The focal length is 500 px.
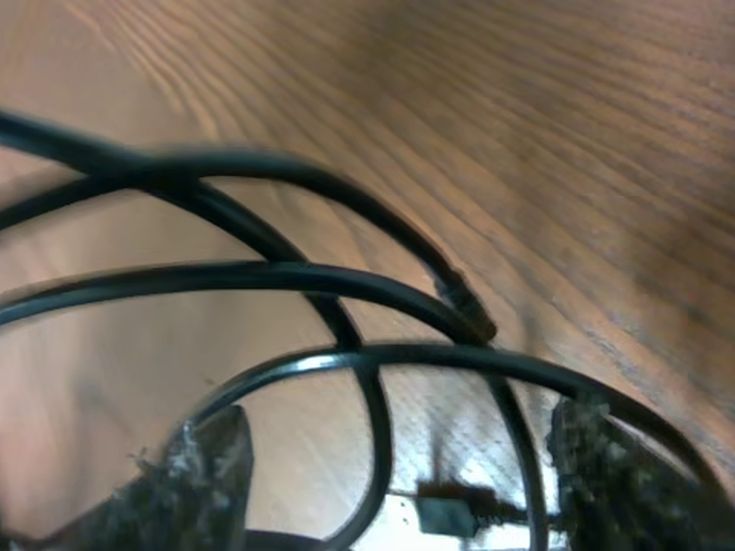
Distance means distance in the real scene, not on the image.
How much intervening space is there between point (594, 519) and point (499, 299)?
115 millimetres

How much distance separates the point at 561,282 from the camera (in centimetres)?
17.0

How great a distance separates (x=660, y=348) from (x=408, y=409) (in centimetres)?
9.6

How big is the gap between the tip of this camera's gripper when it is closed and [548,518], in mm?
96

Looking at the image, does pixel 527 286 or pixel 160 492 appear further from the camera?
pixel 527 286

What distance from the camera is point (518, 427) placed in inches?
6.56

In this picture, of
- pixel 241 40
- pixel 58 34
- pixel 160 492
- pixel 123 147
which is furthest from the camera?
pixel 58 34

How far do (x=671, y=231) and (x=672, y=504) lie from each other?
115mm

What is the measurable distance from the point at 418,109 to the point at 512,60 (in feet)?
0.15

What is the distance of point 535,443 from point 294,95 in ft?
0.71

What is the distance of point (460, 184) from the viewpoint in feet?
0.67

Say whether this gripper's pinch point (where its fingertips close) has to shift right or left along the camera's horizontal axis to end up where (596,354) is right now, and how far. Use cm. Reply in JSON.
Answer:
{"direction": "right", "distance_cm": 7.1}

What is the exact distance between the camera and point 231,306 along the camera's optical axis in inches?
11.08

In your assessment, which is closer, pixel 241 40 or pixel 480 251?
pixel 480 251

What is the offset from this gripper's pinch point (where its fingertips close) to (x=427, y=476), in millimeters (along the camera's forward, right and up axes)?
(96, 19, -43)

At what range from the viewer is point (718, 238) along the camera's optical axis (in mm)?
143

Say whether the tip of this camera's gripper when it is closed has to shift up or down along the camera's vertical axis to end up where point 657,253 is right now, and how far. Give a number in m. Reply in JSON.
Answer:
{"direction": "up", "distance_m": 0.041}

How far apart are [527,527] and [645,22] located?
0.583ft

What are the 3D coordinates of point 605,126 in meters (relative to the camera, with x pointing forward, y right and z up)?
(0.169, 0.083, 0.052)

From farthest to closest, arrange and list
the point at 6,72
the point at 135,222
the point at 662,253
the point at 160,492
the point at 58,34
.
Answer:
the point at 6,72
the point at 58,34
the point at 135,222
the point at 662,253
the point at 160,492

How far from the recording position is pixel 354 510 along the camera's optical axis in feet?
0.68

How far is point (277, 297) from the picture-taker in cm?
25.9

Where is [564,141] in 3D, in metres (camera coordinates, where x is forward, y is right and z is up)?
(0.178, 0.072, 0.049)

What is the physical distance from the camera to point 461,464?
0.18 m

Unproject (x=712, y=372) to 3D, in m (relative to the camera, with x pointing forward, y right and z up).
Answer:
(0.139, 0.100, -0.028)

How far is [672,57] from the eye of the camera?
15.9cm

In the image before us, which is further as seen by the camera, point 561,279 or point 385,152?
point 385,152
